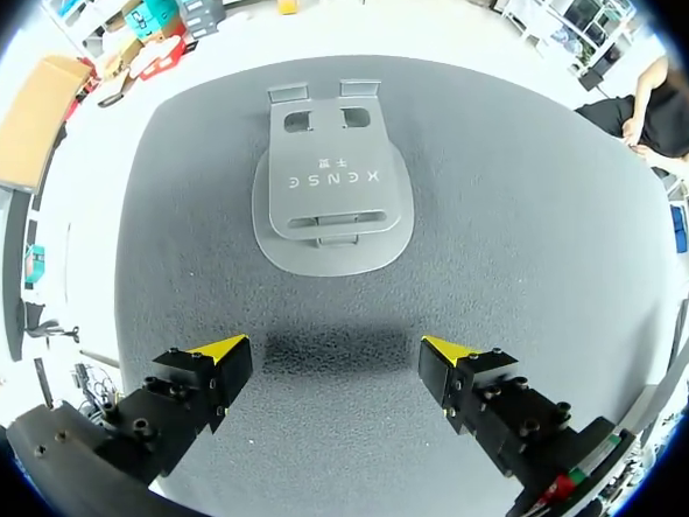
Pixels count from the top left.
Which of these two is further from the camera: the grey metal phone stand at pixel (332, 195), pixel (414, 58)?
Pixel (414, 58).
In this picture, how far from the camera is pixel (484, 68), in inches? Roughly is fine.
About 6 in.
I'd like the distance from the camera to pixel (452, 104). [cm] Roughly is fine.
About 13 cm.
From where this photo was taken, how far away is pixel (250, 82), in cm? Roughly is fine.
About 13 cm.
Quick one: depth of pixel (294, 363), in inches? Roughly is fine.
About 4 in.
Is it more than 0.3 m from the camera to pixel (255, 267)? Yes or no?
No.
